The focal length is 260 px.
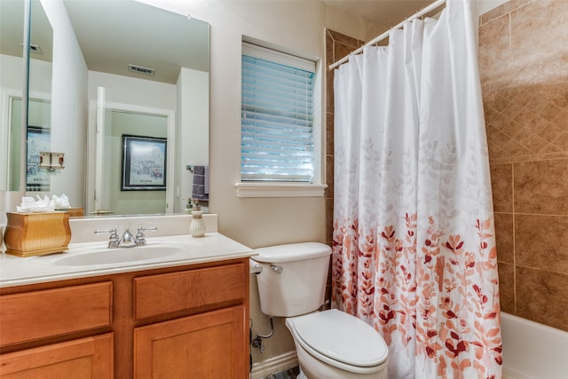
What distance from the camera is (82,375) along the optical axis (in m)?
0.78

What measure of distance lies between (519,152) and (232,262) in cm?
167

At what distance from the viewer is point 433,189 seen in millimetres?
1175

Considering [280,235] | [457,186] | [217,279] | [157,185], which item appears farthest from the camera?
[280,235]

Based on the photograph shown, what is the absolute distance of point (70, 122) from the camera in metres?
1.21

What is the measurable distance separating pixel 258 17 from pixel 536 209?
6.27 ft

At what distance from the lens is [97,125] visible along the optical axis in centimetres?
126

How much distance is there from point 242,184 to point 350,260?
31.9 inches

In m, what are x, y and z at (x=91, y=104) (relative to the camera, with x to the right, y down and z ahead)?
(-0.91, -0.40, 1.25)

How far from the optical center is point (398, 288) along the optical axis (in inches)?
53.6

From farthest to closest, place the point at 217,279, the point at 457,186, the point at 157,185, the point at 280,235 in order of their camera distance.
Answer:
1. the point at 280,235
2. the point at 157,185
3. the point at 457,186
4. the point at 217,279

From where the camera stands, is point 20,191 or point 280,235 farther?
point 280,235

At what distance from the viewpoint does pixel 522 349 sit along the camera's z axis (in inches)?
55.2

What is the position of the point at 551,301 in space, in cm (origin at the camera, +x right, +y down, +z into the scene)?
(139, 58, 137)

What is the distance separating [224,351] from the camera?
0.98 metres

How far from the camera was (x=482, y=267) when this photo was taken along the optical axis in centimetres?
103

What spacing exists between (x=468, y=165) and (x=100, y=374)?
1.49 meters

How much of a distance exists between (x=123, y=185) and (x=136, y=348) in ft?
2.51

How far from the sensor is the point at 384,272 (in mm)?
1396

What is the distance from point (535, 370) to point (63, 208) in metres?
2.36

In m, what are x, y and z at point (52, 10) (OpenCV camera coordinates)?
(-1.03, -0.80, 1.17)

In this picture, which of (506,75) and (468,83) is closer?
(468,83)

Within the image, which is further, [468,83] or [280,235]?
[280,235]
